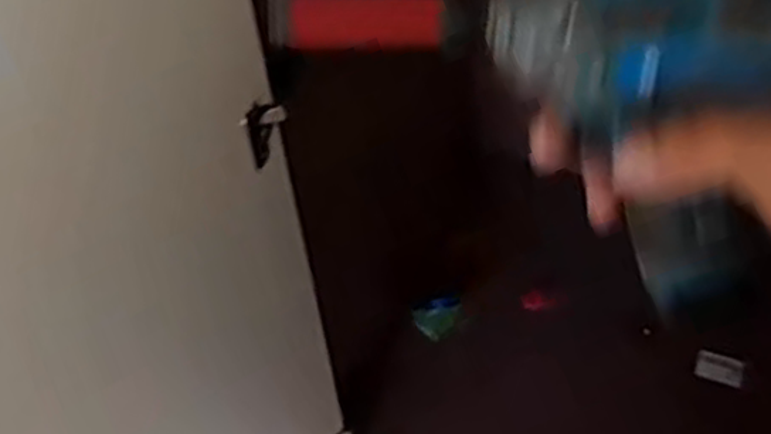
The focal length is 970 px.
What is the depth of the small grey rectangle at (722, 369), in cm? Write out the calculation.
Edge pixels: (694, 362), (744, 376)
True size ≈ 7.1 cm
Size in pixels = √((744 − 694)² + (376 − 362)²) = 52 px
Depth = focal length × true size ÷ size in pixels = 970 × 7.1 ÷ 52 = 132.4 cm
